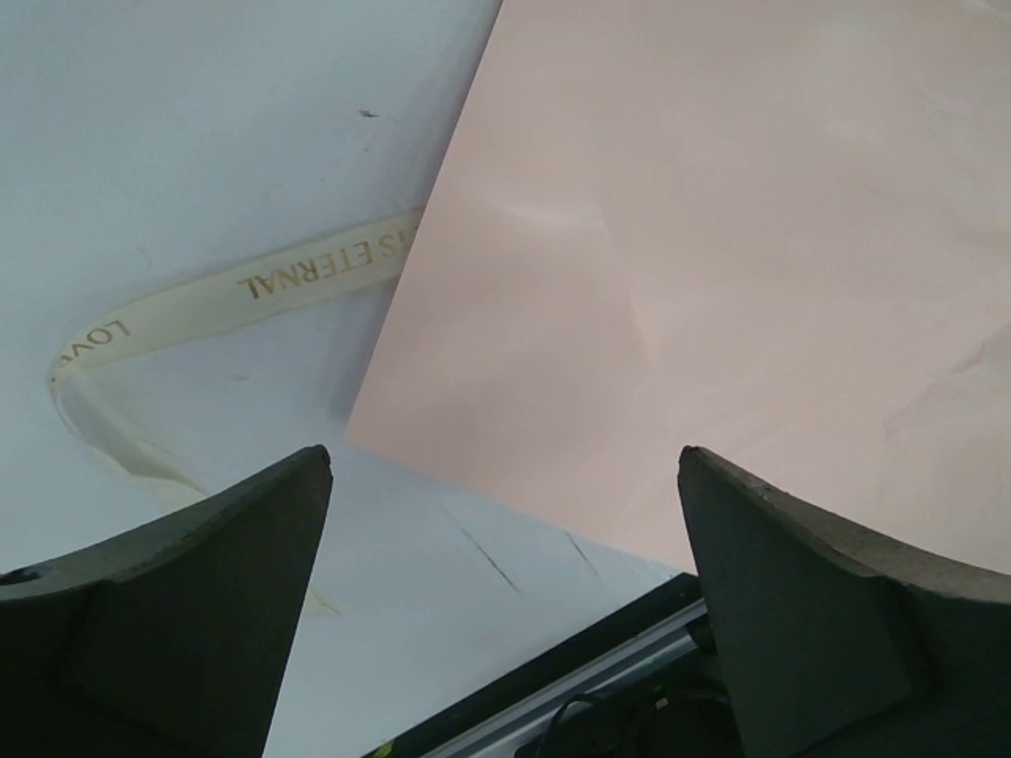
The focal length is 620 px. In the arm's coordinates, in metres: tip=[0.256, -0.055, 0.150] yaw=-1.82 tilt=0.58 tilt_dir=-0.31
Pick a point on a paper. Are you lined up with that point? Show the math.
Paper: pixel (717, 225)
Going straight down, the gripper lands at: (492, 341)
Offset right in the picture ≈ 0.093 m
Offset up in the picture ≈ 0.048 m
Picture right, in the arm's axes = (cos(yaw), sin(yaw)) = (cos(-1.82), sin(-1.82)) = (-0.247, -0.969)
Picture up, in the arm's axes = (-sin(yaw), cos(yaw)) = (0.969, -0.247)
Move = offset right · picture right + offset up · picture up = 0.093 · (-0.247, -0.969) + 0.048 · (0.969, -0.247) = (0.024, -0.102) m
Target = tip + move = (0.256, -0.055) + (0.024, -0.102) = (0.280, -0.157) m
Length of the move = √(0.024² + (-0.102)²) = 0.105 m
Lined up (within 0.02 m)? 0.105 ≥ 0.02, so no
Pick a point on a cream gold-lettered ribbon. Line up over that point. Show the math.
Cream gold-lettered ribbon: pixel (321, 269)
Going straight down, the gripper lands at: (492, 341)
Offset right in the picture ≈ -0.071 m
Offset up in the picture ≈ 0.031 m
Picture right, in the arm's axes = (cos(yaw), sin(yaw)) = (cos(-1.82), sin(-1.82)) = (-0.247, -0.969)
Picture up, in the arm's axes = (-sin(yaw), cos(yaw)) = (0.969, -0.247)
Move = offset right · picture right + offset up · picture up = -0.071 · (-0.247, -0.969) + 0.031 · (0.969, -0.247) = (0.048, 0.061) m
Target = tip + move = (0.256, -0.055) + (0.048, 0.061) = (0.304, 0.006) m
Length of the move = √(0.048² + 0.061²) = 0.078 m
Lined up already (within 0.02 m)? 0.078 ≥ 0.02, so no
